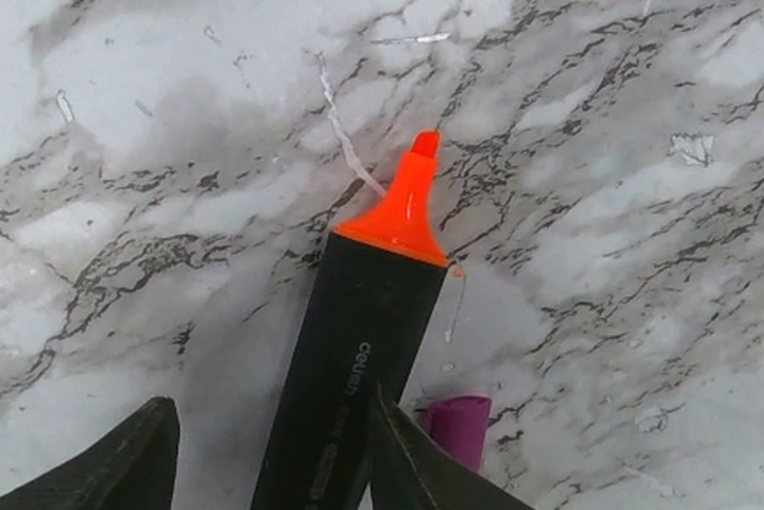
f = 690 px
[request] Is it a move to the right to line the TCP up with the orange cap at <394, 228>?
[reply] Yep.
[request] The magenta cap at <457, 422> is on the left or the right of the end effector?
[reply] Right!
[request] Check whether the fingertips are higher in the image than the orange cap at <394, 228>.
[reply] Nope.
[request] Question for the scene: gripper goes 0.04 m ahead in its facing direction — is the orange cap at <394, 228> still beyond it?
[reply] Nope.
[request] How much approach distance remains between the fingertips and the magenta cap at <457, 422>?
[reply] The magenta cap at <457, 422> is 0.6 cm ahead.
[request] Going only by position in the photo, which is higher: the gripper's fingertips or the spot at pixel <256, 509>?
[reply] The gripper's fingertips are higher in the photo.
